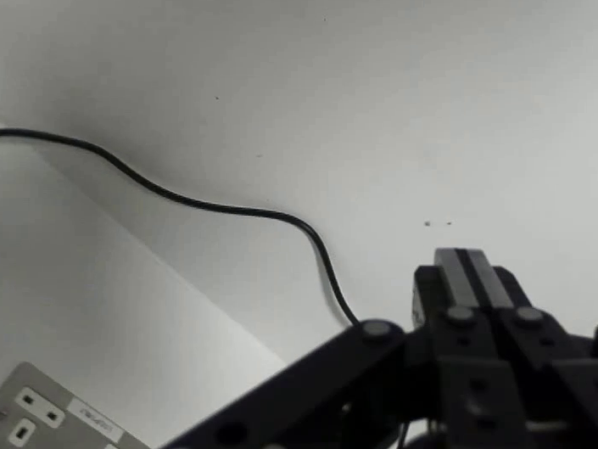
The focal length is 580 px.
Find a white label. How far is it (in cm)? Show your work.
Pixel: (93, 418)
Edges: (70, 402), (120, 437)
Size in the image = √((120 − 70)² + (437 − 402)²) = 61 px
True size ≈ 5.1 cm
Depth = focal length × true size / size in the image = 580 × 5.1 / 61 = 48.5 cm
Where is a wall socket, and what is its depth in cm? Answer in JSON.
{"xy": [40, 446], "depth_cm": 44.3}
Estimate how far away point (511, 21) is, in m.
0.395
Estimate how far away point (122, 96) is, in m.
0.494
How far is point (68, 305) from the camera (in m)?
0.510
